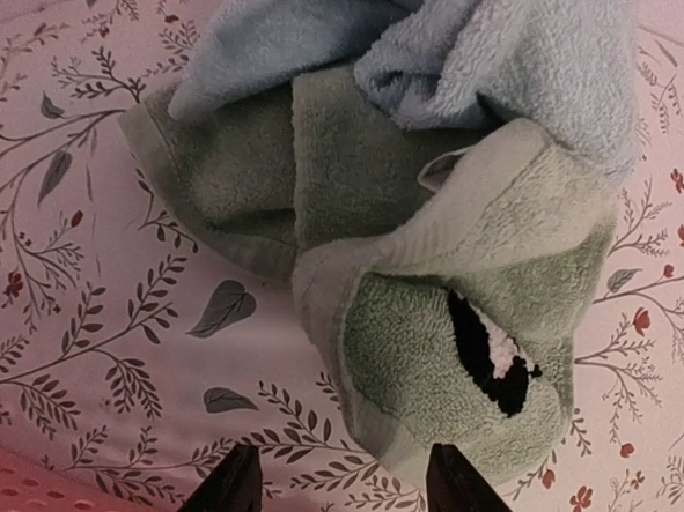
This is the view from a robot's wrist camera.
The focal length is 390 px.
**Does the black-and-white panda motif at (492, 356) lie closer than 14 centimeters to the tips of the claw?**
yes

